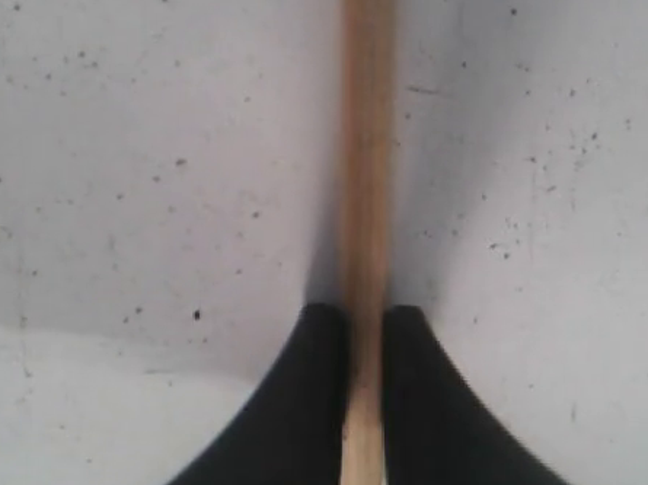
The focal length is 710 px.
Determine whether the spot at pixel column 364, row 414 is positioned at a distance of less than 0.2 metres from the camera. Yes
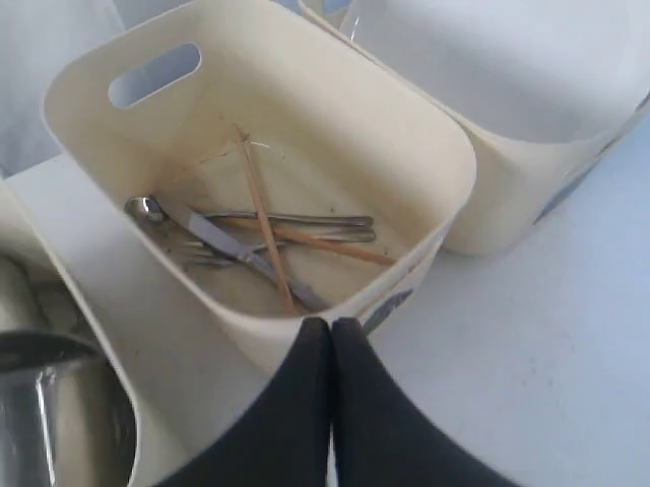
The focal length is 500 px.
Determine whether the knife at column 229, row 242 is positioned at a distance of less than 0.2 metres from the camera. No
